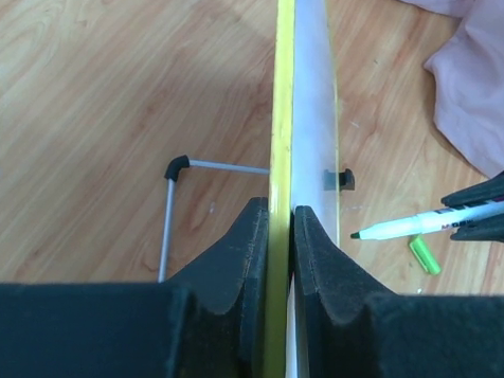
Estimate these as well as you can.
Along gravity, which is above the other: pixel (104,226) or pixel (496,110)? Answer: pixel (496,110)
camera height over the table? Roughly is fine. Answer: about 0.37 m
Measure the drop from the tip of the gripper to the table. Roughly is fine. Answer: about 0.23 m
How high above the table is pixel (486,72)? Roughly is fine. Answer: about 0.03 m
